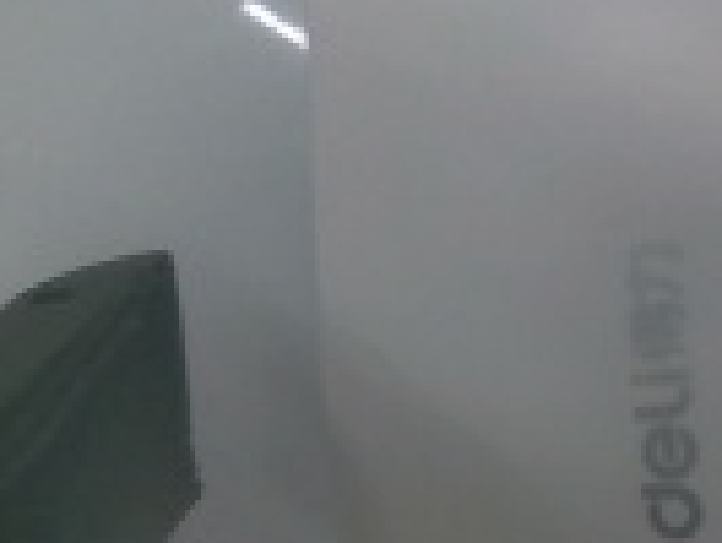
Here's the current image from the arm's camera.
What depth does the camera see the point at pixel <703, 236> at? Use m.
Answer:
0.098
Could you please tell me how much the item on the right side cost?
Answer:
Sorry, the photo can't show that.
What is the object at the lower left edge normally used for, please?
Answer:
It looks like a gripper finger, which is normally used for grasping and holding things.
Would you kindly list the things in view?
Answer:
A dark gripper finger, pale grey surfaces, "deli" lettering and a bright reflection.
